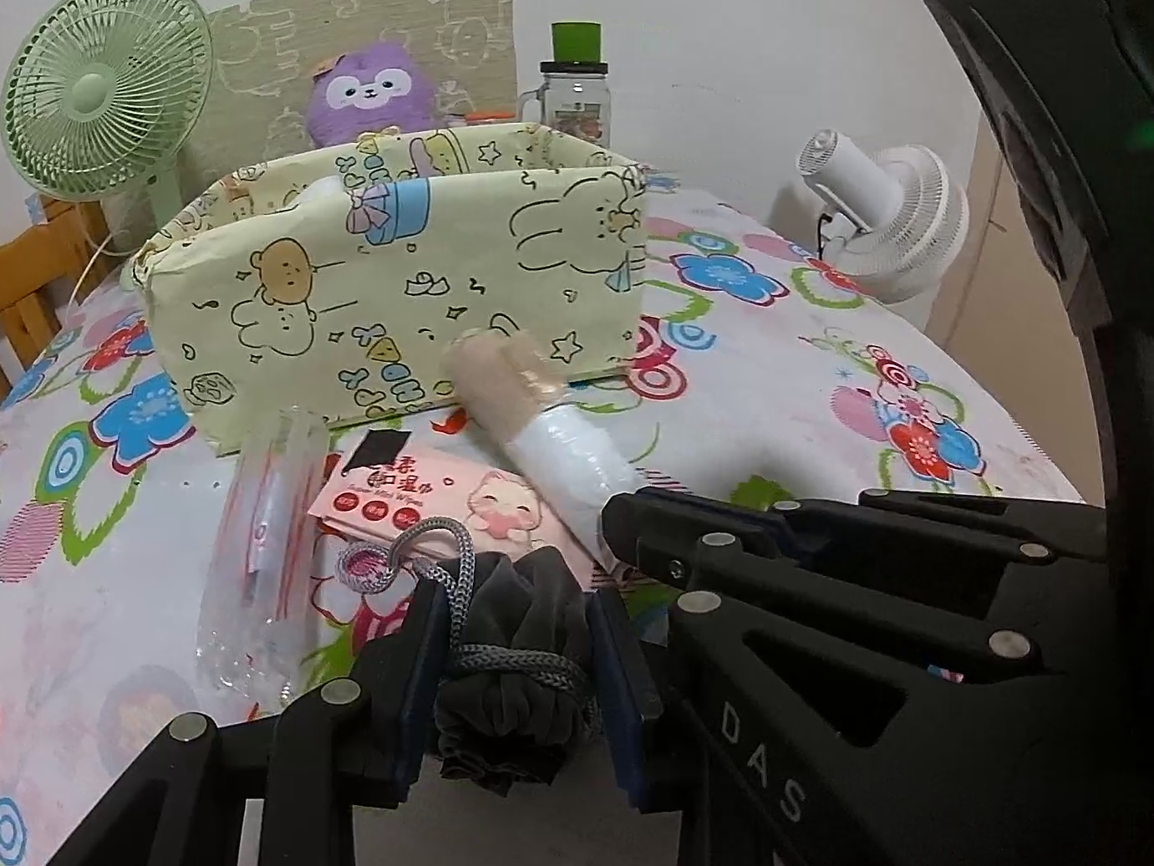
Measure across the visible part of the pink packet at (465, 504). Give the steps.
Actual span ≈ 7.9 cm
Edge pixels: (331, 474), (564, 526)
Span in pixels = √((564 - 331)² + (526 - 474)²) = 239 px
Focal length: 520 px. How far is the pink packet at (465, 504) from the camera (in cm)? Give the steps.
Distance = focal length × actual span / span in pixels = 520 × 7.9 / 239 = 17.2 cm
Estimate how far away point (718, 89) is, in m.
0.560
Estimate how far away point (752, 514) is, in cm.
10.9
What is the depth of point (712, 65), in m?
0.532
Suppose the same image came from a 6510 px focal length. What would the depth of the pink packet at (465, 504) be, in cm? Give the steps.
Distance = focal length × actual span / span in pixels = 6510 × 7.9 / 239 = 215.2 cm
